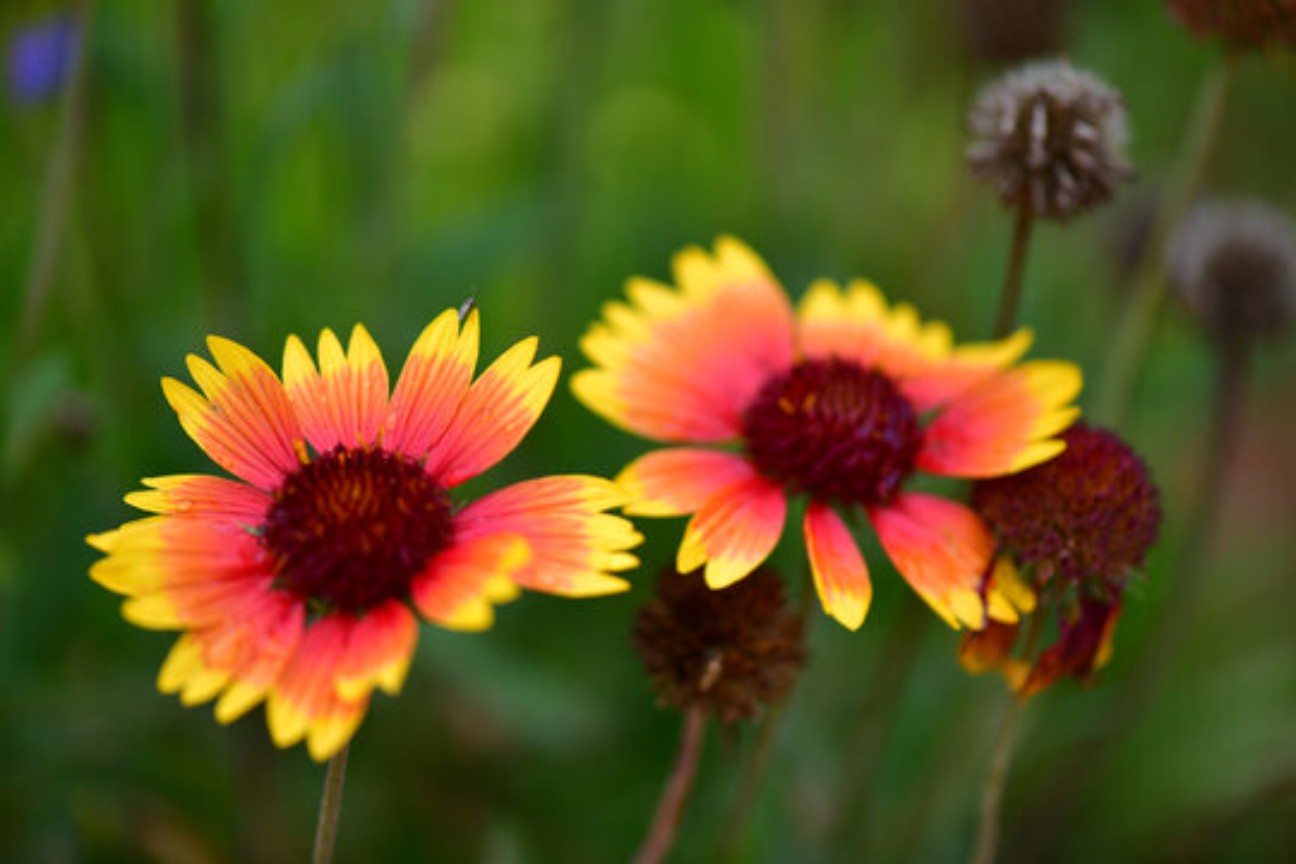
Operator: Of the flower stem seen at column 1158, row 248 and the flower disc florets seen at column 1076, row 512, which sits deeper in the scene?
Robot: the flower stem
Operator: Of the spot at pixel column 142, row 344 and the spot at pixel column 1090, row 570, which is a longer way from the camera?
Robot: the spot at pixel column 142, row 344
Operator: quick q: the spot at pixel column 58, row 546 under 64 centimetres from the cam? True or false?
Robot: true
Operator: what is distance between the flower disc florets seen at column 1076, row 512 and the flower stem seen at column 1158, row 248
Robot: about 6.7 centimetres
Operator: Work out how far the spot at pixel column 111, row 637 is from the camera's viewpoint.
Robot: about 34.2 centimetres
